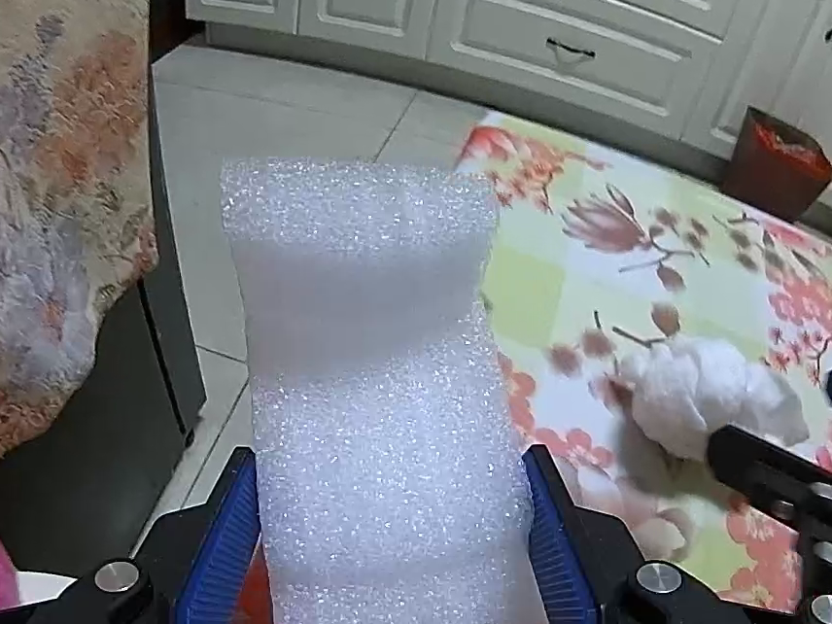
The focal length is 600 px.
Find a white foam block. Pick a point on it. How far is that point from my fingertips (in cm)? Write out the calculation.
Where the fingertips would meet: pixel (395, 472), depth: about 13.1 cm
White foam block: pixel (395, 504), depth: about 10.8 cm
Forward = object depth - fingertip depth = 10.8 - 13.1 = -2.3 cm
Right of the fingertips: about 0.0 cm
Down from the fingertips: about 0.0 cm
Straight-line distance = sqrt(forward^2 + right^2 + down^2) = sqrt((-2.3)^2 + 0.0^2 + 0.0^2) = 2.3 cm
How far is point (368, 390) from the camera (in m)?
0.116
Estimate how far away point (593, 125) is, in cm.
154.6
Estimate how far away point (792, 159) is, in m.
1.188
